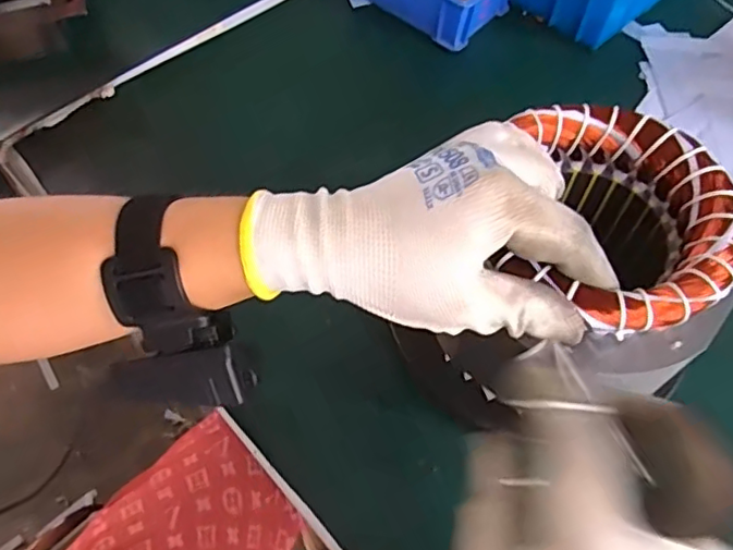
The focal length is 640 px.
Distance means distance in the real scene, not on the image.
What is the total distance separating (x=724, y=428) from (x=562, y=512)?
0.25m

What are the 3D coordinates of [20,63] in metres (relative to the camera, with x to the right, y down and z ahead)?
(-0.302, -0.184, 0.540)

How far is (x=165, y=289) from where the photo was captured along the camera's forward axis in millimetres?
280

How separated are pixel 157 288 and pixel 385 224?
0.10 metres

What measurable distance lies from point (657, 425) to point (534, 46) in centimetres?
46.0

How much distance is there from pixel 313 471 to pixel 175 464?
254mm

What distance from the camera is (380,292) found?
266 millimetres

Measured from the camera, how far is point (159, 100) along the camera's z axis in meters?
0.55

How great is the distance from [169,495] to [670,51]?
594mm

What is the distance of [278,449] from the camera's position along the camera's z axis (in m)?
0.39

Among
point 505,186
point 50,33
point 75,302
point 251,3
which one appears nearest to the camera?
point 505,186

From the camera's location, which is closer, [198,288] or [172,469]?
[198,288]

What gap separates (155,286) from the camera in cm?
27.8

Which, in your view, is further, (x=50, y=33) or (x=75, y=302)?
(x=50, y=33)

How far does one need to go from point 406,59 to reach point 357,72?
0.158 feet

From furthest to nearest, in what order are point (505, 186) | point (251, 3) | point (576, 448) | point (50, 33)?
point (251, 3), point (50, 33), point (505, 186), point (576, 448)

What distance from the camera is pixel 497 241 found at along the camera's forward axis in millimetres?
256

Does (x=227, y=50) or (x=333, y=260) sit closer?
(x=333, y=260)

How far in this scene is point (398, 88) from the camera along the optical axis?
59.0cm

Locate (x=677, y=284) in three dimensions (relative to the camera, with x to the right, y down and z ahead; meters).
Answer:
(0.137, 0.004, 0.288)

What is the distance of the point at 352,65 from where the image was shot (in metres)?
0.58

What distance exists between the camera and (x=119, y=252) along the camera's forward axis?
11.18 inches

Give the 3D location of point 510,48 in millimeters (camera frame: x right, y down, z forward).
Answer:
(136, -215, 602)
